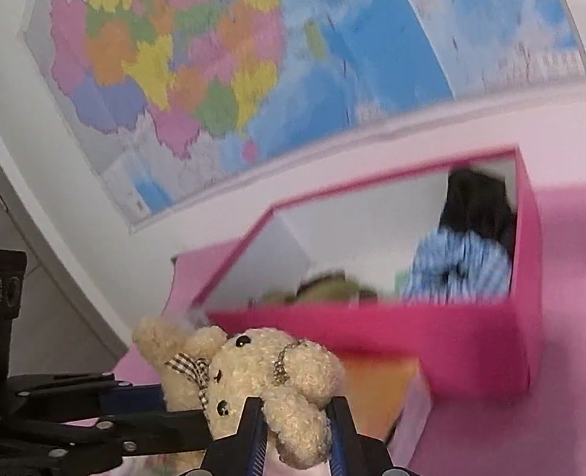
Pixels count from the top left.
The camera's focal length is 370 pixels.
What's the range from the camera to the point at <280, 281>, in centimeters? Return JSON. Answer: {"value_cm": 43}
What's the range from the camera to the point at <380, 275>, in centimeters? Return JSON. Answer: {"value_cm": 37}
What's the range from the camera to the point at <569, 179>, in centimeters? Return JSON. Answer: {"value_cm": 27}
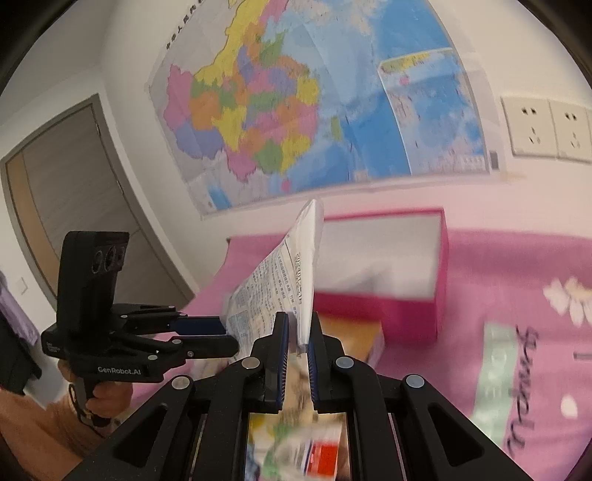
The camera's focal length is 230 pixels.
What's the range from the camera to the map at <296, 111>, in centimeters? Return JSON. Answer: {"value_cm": 36}
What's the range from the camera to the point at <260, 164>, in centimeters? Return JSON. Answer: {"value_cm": 50}
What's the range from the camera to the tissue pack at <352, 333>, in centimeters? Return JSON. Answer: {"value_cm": 25}
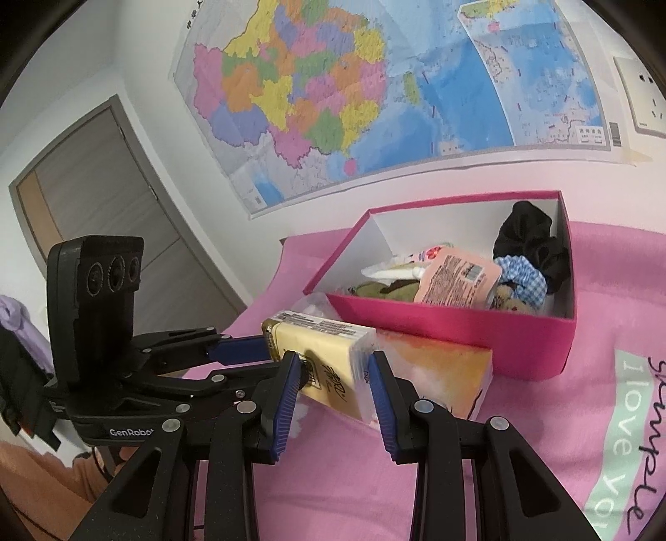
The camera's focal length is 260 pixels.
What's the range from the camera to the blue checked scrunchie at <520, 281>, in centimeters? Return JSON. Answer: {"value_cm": 20}
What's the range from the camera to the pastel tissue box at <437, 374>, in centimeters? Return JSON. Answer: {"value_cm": 18}
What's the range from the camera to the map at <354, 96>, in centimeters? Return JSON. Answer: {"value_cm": 30}
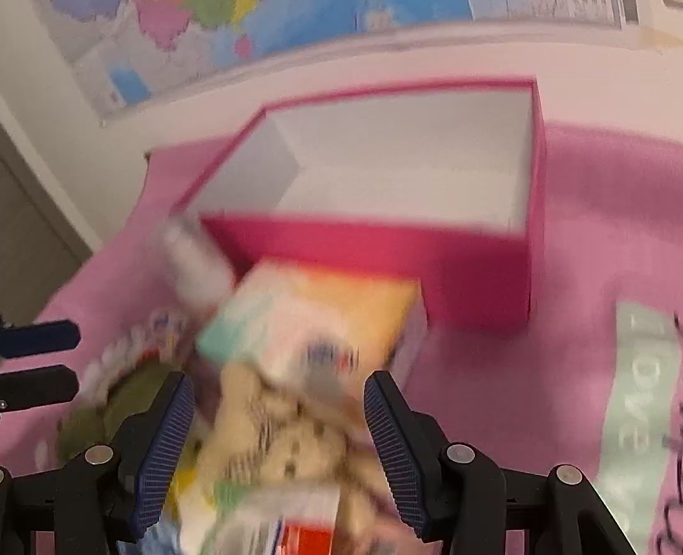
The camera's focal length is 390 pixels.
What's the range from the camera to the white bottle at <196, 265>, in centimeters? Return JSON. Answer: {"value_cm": 25}
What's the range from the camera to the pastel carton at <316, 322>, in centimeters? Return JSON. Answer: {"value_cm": 22}
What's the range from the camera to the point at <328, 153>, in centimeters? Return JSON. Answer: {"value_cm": 41}
